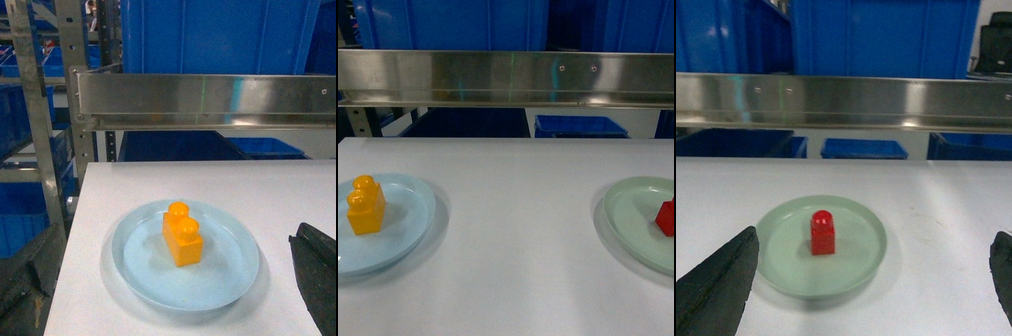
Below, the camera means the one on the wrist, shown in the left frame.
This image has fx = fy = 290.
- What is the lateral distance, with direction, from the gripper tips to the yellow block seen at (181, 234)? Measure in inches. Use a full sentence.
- The lateral move that lines the hand up with the yellow block seen at (181, 234) is 1.1 inches to the right.
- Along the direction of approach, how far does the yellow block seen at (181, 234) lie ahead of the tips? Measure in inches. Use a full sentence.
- Only counting the approach direction, the yellow block seen at (181, 234) is forward of the fingertip plane by 6.8 inches.
